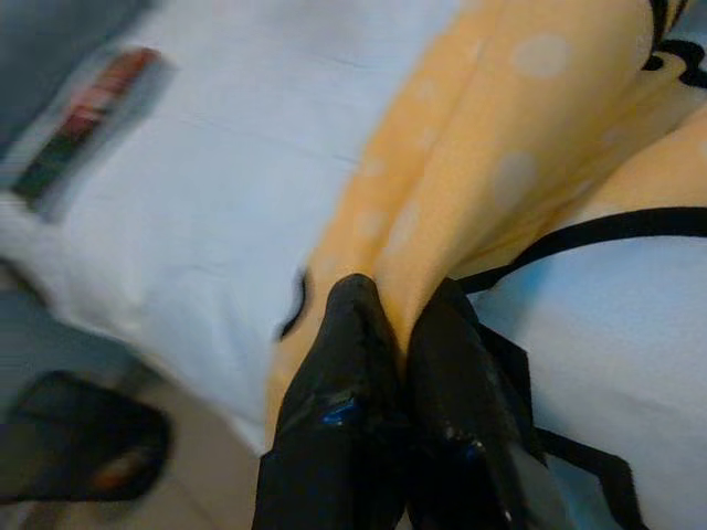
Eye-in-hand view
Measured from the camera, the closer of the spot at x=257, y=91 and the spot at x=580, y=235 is the spot at x=580, y=235.
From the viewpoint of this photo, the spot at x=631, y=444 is 0.088 m away.
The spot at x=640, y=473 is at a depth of 0.087 m.
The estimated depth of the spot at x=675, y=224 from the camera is 0.094 m.
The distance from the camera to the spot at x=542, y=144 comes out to 0.085 m.
